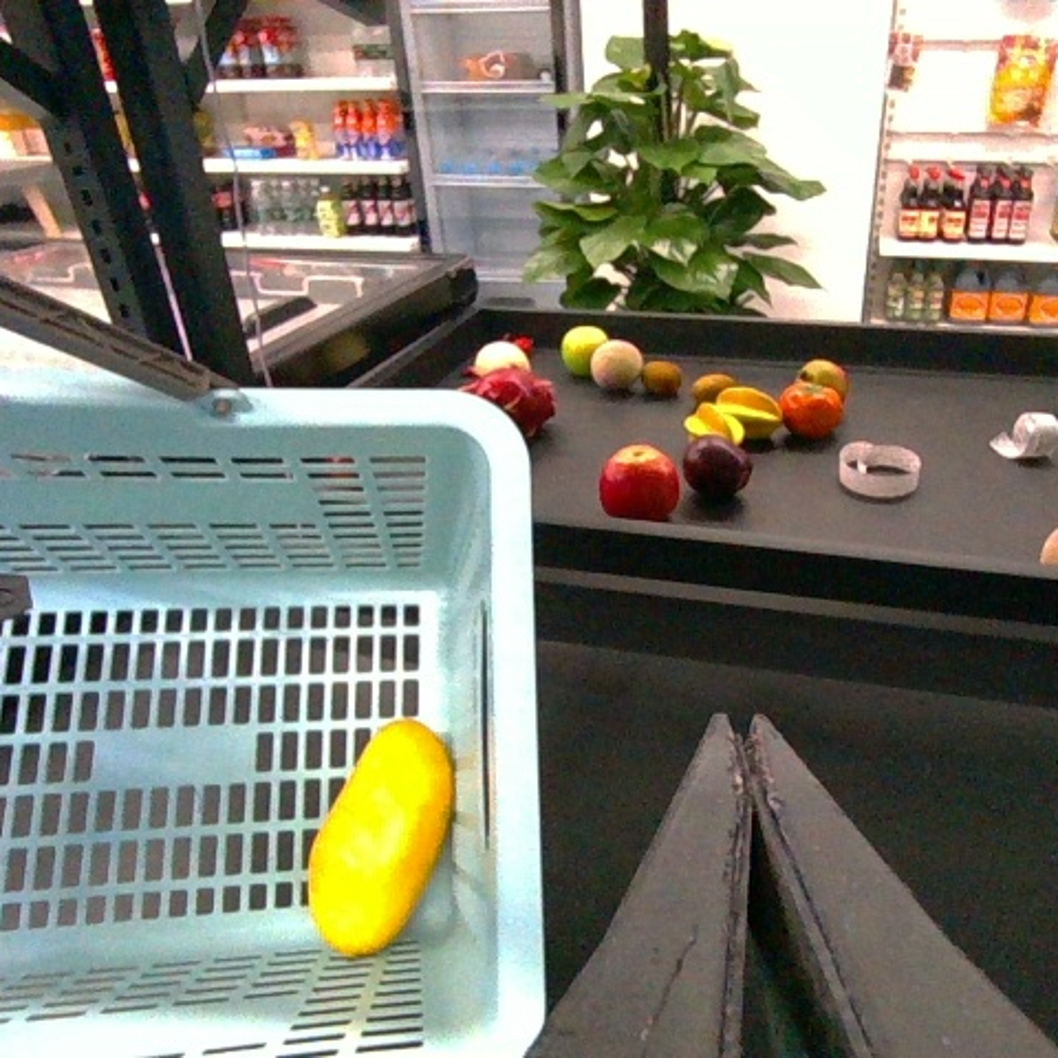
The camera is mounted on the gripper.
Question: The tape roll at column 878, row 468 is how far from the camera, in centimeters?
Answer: about 111.2 cm

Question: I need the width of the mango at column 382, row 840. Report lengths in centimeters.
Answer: about 6.4 cm

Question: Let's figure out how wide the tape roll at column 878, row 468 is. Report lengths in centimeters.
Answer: about 10.0 cm

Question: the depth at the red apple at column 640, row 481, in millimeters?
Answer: about 1002 mm

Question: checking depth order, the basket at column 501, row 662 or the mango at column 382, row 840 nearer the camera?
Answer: the basket

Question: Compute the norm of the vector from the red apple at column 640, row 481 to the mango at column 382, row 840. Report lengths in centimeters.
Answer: about 60.6 cm

